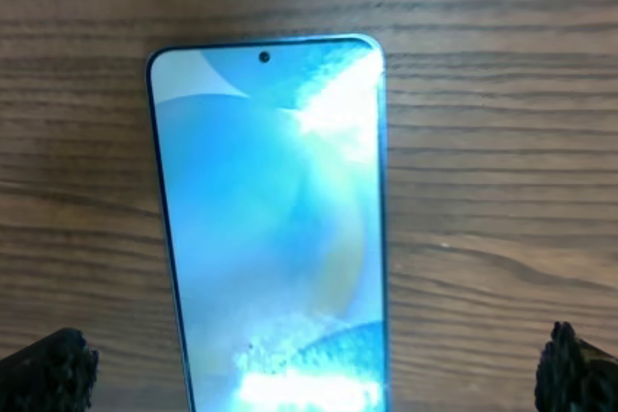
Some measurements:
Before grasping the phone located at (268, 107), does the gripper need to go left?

Yes.

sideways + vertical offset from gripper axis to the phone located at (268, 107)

The gripper should go 0.017 m left and 0.028 m up.

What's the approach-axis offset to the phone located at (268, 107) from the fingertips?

That'd be 0.079 m.

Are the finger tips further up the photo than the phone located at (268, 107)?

No.

